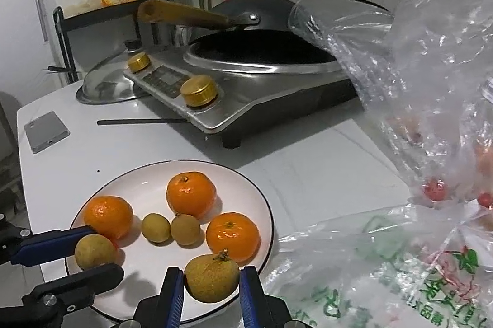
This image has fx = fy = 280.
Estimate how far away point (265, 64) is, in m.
0.333
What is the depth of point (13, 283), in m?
1.056
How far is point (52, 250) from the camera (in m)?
0.153
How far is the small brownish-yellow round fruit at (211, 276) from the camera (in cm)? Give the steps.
Actual span ≈ 2.1 cm
Opposite edges: (208, 254), (216, 301)
Span in the image = √((216 − 208)² + (301 − 254)²) = 48 px
Distance from the camera = focal length × actual span / span in the image = 280 × 2.1 / 48 = 12.2 cm
